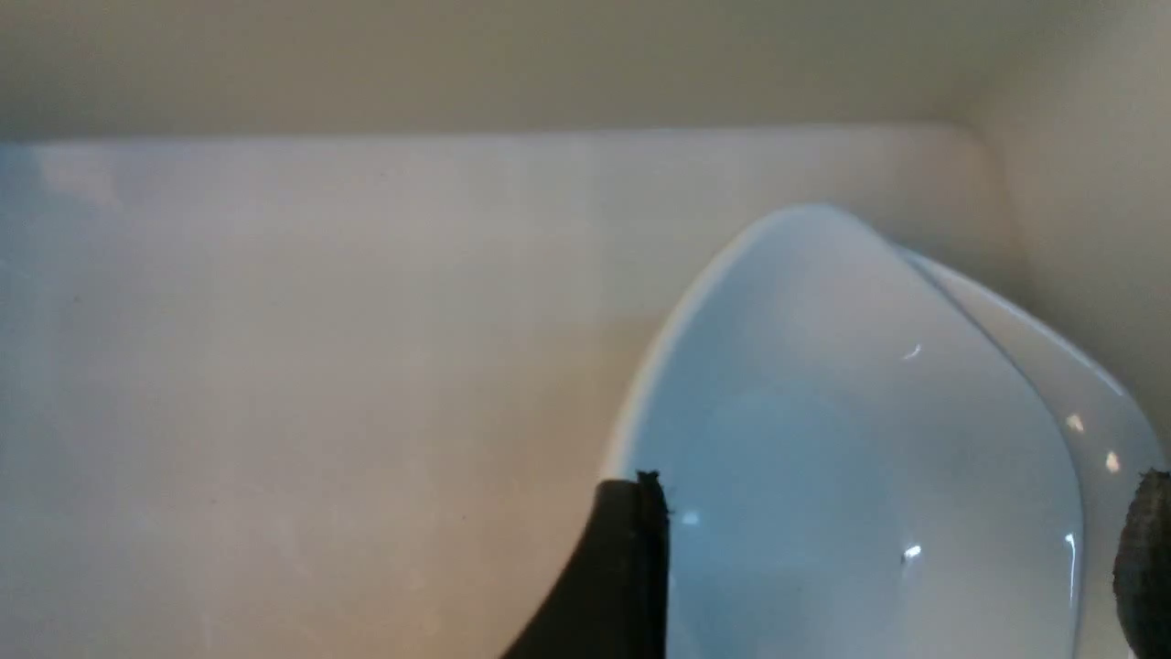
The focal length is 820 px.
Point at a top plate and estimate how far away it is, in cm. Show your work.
Pixel: (851, 440)
Opposite edges: (627, 432), (1061, 432)
Span in pixels = 1061 - 627 = 434 px
Real span ≈ 10.8 cm
Distance from the camera = focal length × real span / span in pixels = 820 × 10.8 / 434 = 20.4 cm
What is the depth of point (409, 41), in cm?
21.4
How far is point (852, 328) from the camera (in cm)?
21.3
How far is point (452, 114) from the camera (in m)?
0.24
